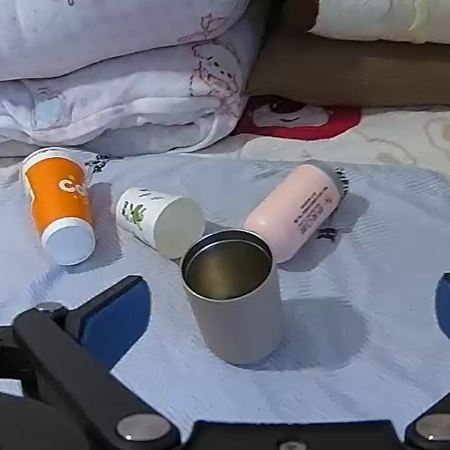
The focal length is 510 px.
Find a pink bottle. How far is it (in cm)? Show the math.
Location: (308, 197)
Edges: (277, 186), (318, 227)
Size in pixels = sqrt((318 - 277)**2 + (227 - 186)**2) = 58 px
Real size ~ 5.9 cm
Distance = focal length * real size / size in pixels = 510 * 5.9 / 58 = 51.9 cm
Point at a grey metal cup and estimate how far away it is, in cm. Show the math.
Location: (228, 273)
Edges: (191, 308), (278, 287)
Size in pixels = sqrt((278 - 191)**2 + (308 - 287)**2) = 89 px
Real size ~ 7.0 cm
Distance = focal length * real size / size in pixels = 510 * 7.0 / 89 = 40.1 cm
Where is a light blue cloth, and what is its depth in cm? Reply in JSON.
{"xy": [364, 350], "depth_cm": 42.9}
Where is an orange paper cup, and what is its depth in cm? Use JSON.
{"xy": [55, 181], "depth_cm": 53.8}
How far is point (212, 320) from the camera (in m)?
0.381
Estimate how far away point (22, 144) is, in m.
0.699
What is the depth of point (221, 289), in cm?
41.1
